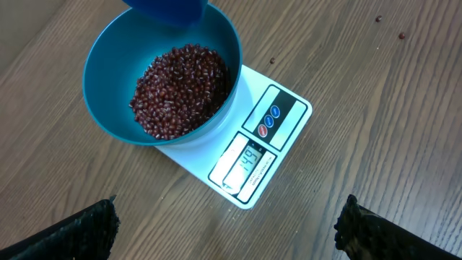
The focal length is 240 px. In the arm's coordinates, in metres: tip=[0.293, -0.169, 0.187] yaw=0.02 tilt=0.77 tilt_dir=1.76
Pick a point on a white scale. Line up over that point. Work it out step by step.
White scale: at (285, 137)
Going straight down, the gripper lands at: (257, 207)
Offset right in the image ≈ 0.036 m
Offset up in the image ≈ 0.080 m
Image right, in the arm's axes = (cos(yaw), sin(yaw)) = (cos(0.02), sin(0.02)) = (1.000, 0.020)
Image up, in the arm's axes = (-sin(yaw), cos(yaw)) = (-0.020, 1.000)
Move = offset right × image right + offset up × image up = 0.036 × (1.000, 0.020) + 0.080 × (-0.020, 1.000) = (0.034, 0.081) m
Goal = tip + move = (0.293, -0.169) + (0.034, 0.081) = (0.327, -0.088) m
Distance to move = √(0.034² + 0.081²) = 0.088 m
Lined up before the move (within 0.02 m)? 0.088 ≥ 0.02, so no
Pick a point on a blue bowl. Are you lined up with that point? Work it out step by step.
Blue bowl: at (109, 80)
Going straight down, the gripper lands at: (257, 207)
Offset right in the image ≈ -0.162 m
Offset up in the image ≈ 0.138 m
Image right, in the arm's axes = (cos(yaw), sin(yaw)) = (cos(0.02), sin(0.02)) = (1.000, 0.020)
Image up, in the arm's axes = (-sin(yaw), cos(yaw)) = (-0.020, 1.000)
Move = offset right × image right + offset up × image up = -0.162 × (1.000, 0.020) + 0.138 × (-0.020, 1.000) = (-0.165, 0.135) m
Goal = tip + move = (0.293, -0.169) + (-0.165, 0.135) = (0.128, -0.034) m
Distance to move = √((-0.165)² + 0.135²) = 0.213 m
Lined up (within 0.02 m)? 0.213 ≥ 0.02, so no
